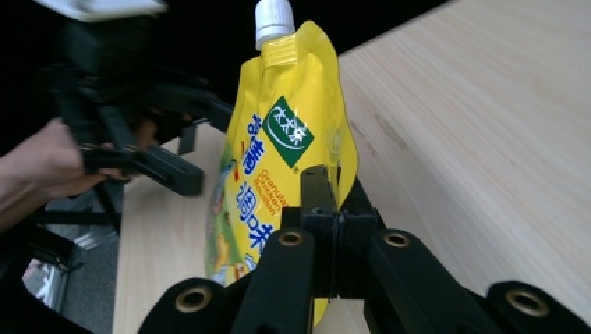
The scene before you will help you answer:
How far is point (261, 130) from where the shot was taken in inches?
5.91

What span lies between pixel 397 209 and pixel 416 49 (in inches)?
8.02

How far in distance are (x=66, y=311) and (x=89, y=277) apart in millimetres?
125

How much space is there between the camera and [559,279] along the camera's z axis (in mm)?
176

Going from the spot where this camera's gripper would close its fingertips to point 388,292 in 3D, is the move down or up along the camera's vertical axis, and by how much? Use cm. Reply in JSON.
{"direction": "down", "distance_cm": 1.9}

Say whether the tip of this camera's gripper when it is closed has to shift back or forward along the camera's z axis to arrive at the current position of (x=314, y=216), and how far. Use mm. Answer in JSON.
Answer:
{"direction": "back", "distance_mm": 35}

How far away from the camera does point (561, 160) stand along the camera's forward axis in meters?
0.216

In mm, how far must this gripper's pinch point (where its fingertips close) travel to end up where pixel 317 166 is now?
7

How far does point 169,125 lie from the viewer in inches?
10.11

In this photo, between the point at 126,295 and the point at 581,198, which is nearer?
the point at 581,198

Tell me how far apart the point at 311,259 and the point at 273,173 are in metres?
0.075

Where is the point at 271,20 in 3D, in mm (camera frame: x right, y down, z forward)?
(-12, -76, 156)

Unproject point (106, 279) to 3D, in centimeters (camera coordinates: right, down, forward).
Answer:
(-70.2, 41.9, 112.0)

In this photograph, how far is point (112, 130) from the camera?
0.195 m

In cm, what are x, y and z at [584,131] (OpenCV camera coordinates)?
(21.5, -2.6, 22.3)

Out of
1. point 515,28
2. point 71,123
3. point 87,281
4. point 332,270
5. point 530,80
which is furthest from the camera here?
point 87,281

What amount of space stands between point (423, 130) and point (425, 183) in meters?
0.056

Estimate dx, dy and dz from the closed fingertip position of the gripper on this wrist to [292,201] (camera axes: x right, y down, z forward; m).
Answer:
(-0.010, 0.007, 0.011)

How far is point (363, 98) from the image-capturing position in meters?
0.319

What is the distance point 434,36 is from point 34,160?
0.418 metres

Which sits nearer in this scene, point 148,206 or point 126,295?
point 126,295

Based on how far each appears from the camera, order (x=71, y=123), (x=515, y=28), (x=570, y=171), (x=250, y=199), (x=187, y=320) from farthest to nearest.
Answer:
1. (x=515, y=28)
2. (x=570, y=171)
3. (x=71, y=123)
4. (x=250, y=199)
5. (x=187, y=320)

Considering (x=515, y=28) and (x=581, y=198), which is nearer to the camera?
(x=581, y=198)

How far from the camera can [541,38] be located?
0.290 meters

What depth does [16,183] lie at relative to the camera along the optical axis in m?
0.274

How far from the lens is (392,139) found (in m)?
0.275

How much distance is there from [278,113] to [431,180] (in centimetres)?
15.9
